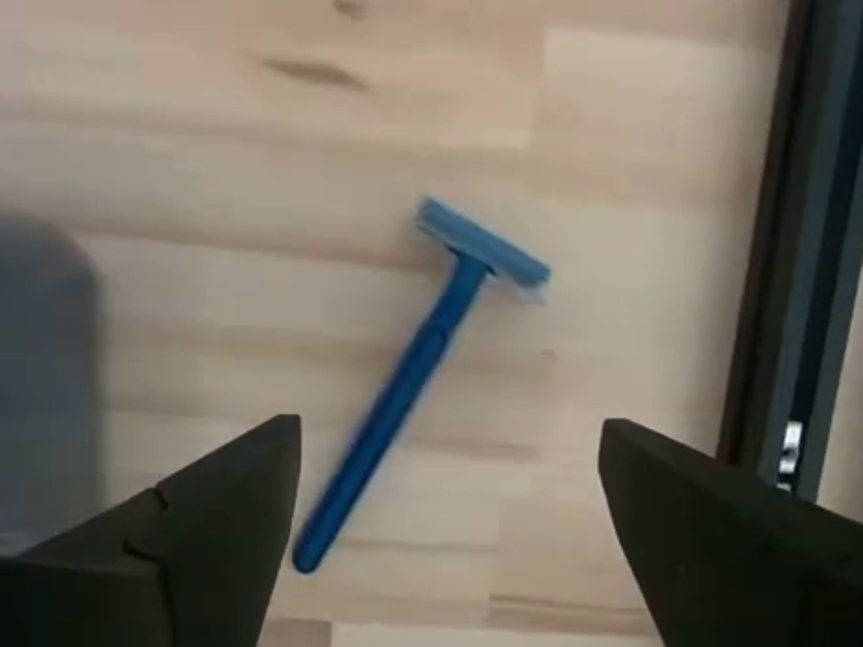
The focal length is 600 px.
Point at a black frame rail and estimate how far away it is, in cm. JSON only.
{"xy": [847, 36], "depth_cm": 16.2}
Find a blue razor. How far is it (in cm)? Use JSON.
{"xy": [490, 256], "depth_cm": 17.0}
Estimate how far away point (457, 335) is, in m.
0.178
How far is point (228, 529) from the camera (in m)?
0.073
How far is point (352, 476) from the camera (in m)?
0.176
